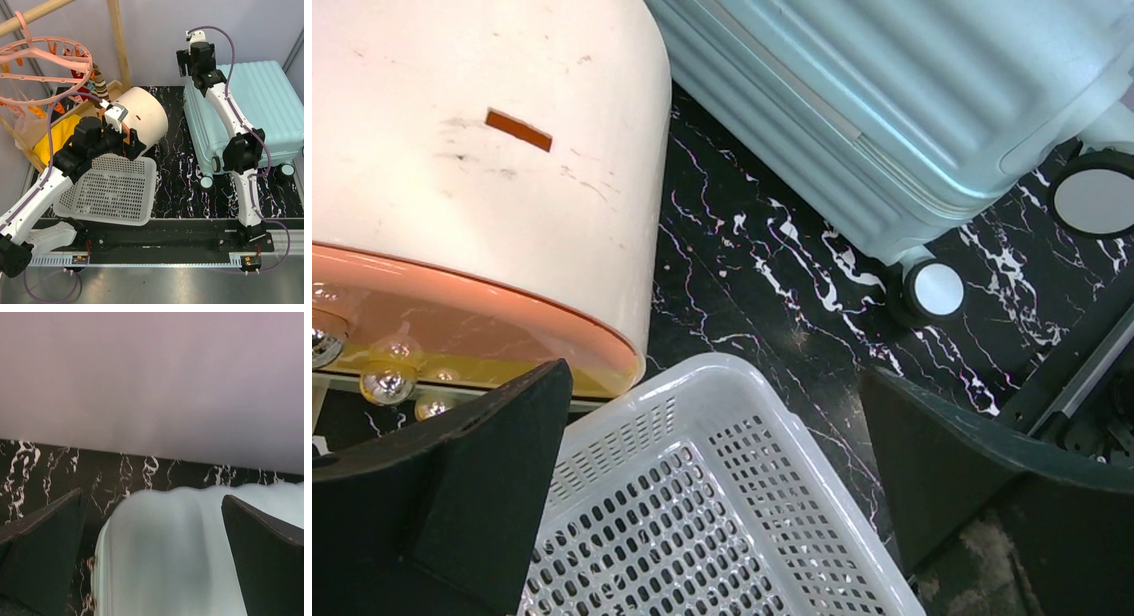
From the camera's viewpoint, the closer of pixel (934,27) and the case wheel at pixel (938,289) is pixel (934,27).
Looking at pixel (933,589) and pixel (737,225), the camera sits closer to pixel (933,589).
The Euclidean distance from pixel (737,225) to the case wheel at pixel (938,289) measures 18 cm.
The depth of pixel (933,449) is 10 cm.
The distance from the camera to pixel (996,467) is 8 cm.
From the lens, pixel (793,276) is about 45 cm away.
